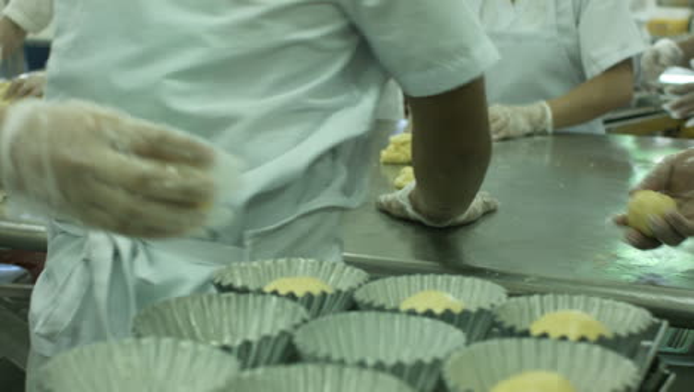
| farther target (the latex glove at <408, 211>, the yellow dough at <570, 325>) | The latex glove. |
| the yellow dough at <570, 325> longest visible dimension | 70mm. |
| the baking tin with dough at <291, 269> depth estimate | 1193mm. |
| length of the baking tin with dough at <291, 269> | 145mm. |
